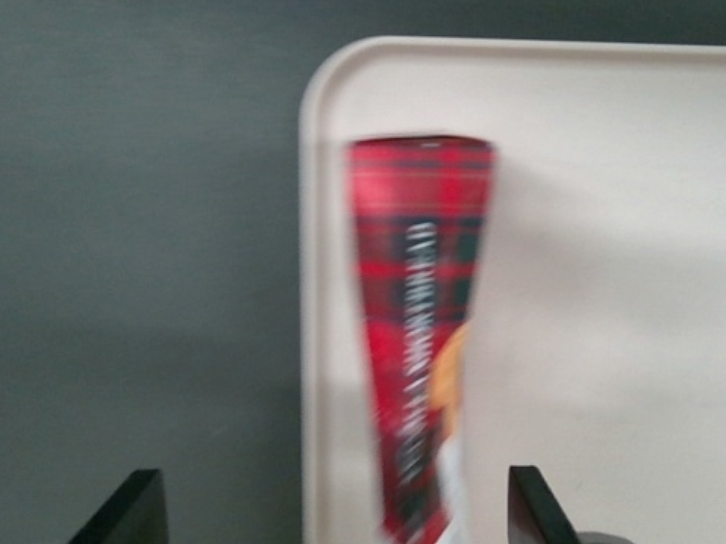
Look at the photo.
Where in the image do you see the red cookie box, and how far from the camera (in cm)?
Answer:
column 420, row 353, 16.7cm
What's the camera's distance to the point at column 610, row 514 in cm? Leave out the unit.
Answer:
28.5
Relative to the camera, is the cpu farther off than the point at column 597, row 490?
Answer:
not in the image
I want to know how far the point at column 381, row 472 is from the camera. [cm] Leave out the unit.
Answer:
17.9
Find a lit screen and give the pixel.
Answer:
not visible
